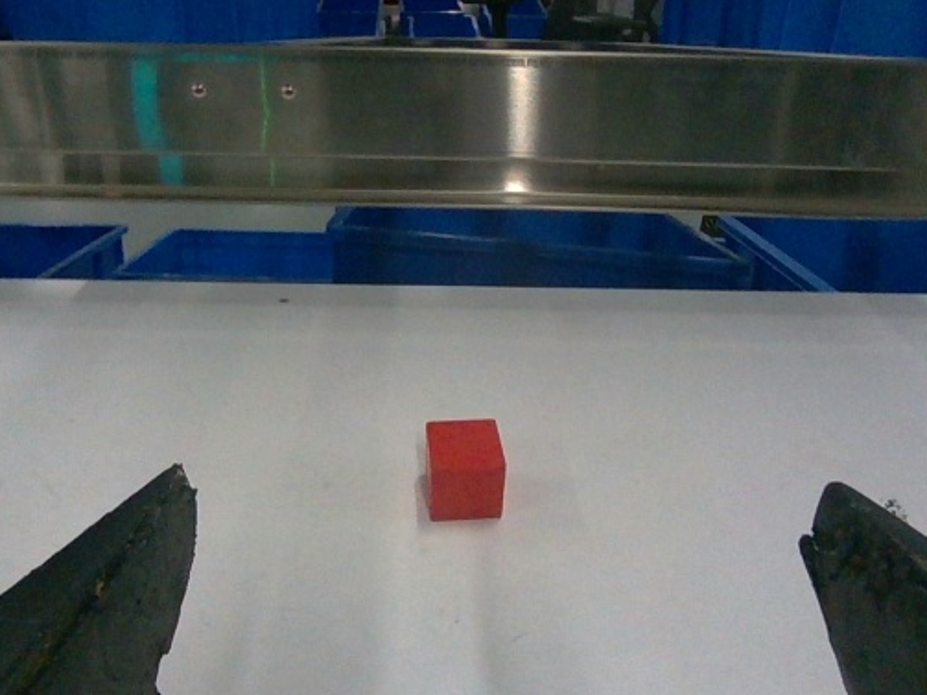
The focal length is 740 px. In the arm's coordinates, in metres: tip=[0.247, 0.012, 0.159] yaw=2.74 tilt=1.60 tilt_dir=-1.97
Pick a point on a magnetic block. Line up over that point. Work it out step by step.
Magnetic block: pixel (463, 467)
Where the gripper would land: below the image
Gap right in the image ≈ 0.001 m
Gap up in the image ≈ 0.197 m
Image right, in the arm's axes = (cos(yaw), sin(yaw)) = (cos(2.74), sin(2.74)) = (-0.920, 0.391)
Image up, in the arm's axes = (-sin(yaw), cos(yaw)) = (-0.391, -0.920)
Move = gap right · image right + gap up · image up = 0.001 · (-0.920, 0.391) + 0.197 · (-0.391, -0.920) = (-0.078, -0.181) m
Target = tip + move = (0.247, 0.012) + (-0.078, -0.181) = (0.169, -0.169) m
Distance to move = √((-0.078)² + (-0.181)²) = 0.197 m
Lined up already (within 0.02 m)? 0.197 ≥ 0.02, so no
